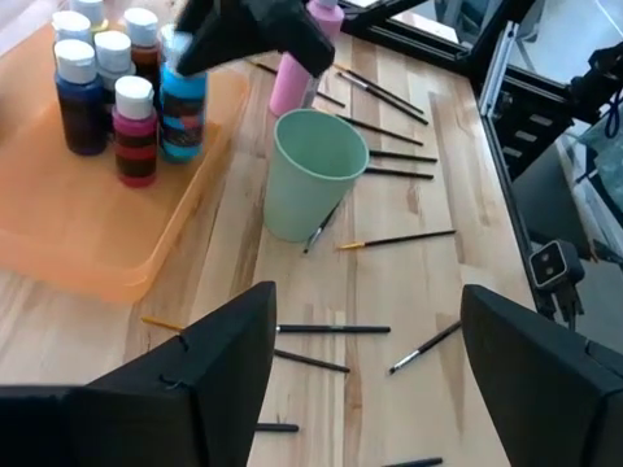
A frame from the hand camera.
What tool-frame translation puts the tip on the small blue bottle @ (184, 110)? left 137 mm / up 35 mm / forward 278 mm
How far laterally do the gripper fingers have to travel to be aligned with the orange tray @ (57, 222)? left 237 mm
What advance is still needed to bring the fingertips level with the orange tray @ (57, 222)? around 230 mm
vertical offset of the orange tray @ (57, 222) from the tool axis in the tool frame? down 50 mm
